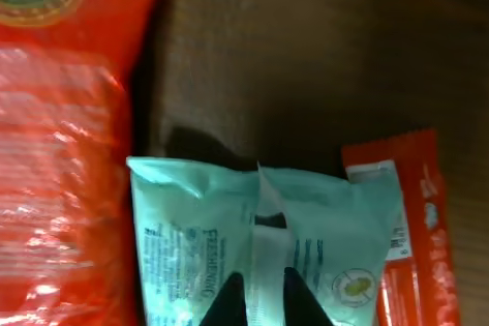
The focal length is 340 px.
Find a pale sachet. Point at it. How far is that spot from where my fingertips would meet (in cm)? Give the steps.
Where the fingertips would meet: pixel (254, 300), depth ≈ 9.5 cm
Pale sachet: pixel (186, 249), depth ≈ 9.7 cm
Ahead = object depth − fingertip depth = 9.7 − 9.5 = 0.2 cm
Right of the fingertips ≈ -2.0 cm
Down from the fingertips ≈ -1.4 cm
Straight-line distance = √(ahead² + right² + down²) = √(0.2² + (-2.0)² + (-1.4)²) = 2.4 cm
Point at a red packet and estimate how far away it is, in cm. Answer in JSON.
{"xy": [21, 147], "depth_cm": 8.9}
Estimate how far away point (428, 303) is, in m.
0.114
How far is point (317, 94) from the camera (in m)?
0.114
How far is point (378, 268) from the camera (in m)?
0.099
